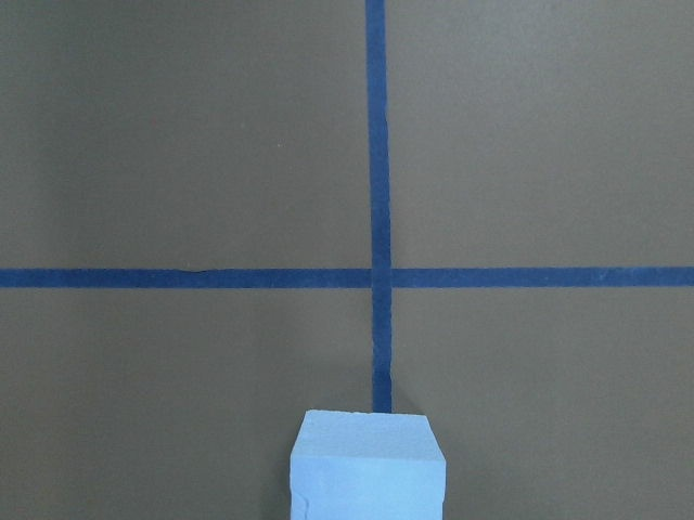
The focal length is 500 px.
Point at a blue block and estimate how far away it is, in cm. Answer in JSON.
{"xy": [362, 466], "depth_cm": 18.2}
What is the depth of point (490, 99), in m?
0.25
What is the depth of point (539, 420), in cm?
24.9
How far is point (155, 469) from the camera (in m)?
0.25
